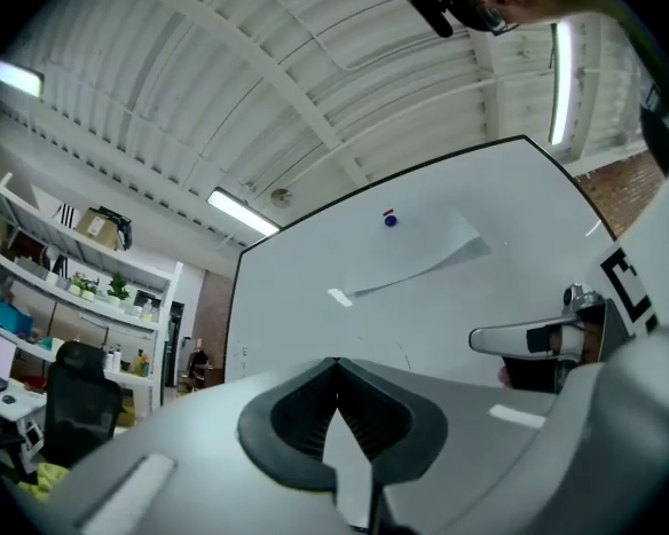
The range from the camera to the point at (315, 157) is 1.5 m.
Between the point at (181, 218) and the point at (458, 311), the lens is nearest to the point at (458, 311).
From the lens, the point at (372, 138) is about 1.3 m away.
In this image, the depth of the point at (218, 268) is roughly 2.2 m.
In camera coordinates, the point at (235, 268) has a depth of 2.3 m.
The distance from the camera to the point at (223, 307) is 3.9 m.
